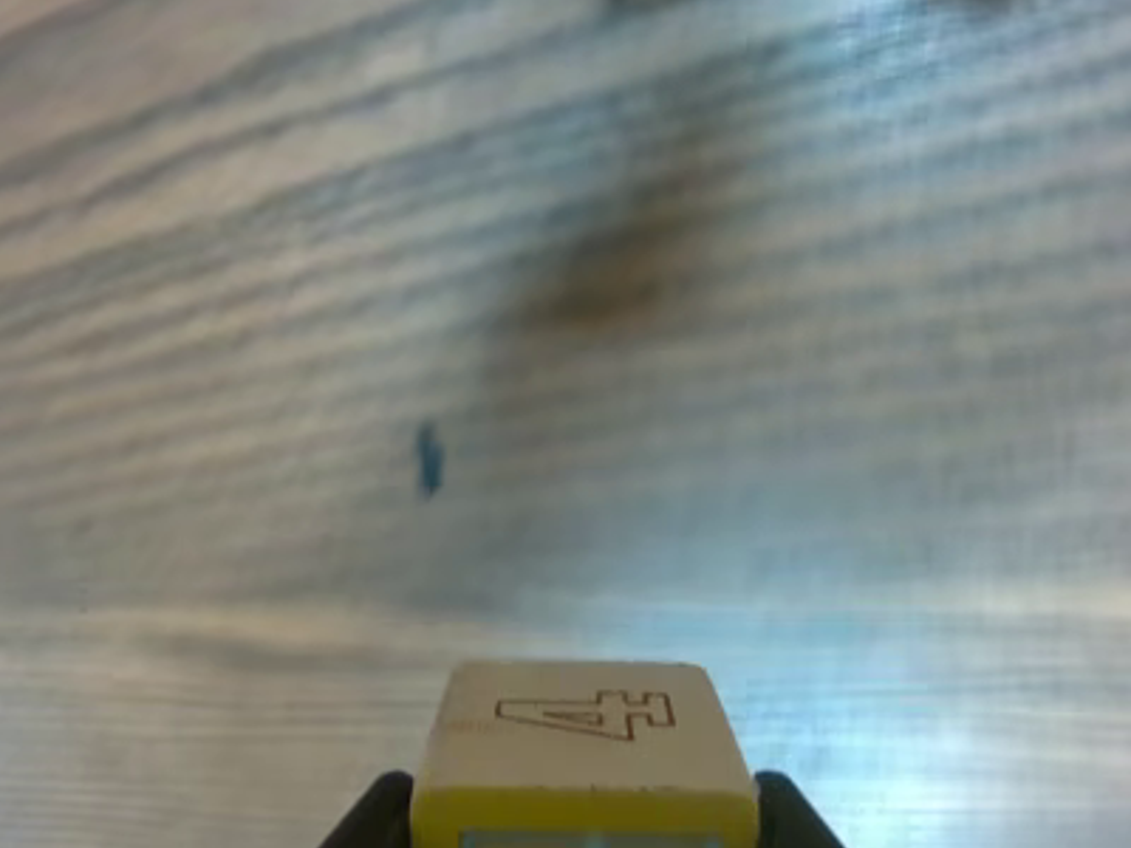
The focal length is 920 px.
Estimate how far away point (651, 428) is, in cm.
16.4
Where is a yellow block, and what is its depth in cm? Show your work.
Location: (586, 818)
Opposite edges: (414, 835), (756, 835)
Apparent span = 756 − 414 = 342 px
Actual span ≈ 3.0 cm
Distance = focal length × actual span ÷ apparent span = 920 × 3.0 ÷ 342 = 8.1 cm
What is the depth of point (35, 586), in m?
0.196
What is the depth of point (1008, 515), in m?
0.161
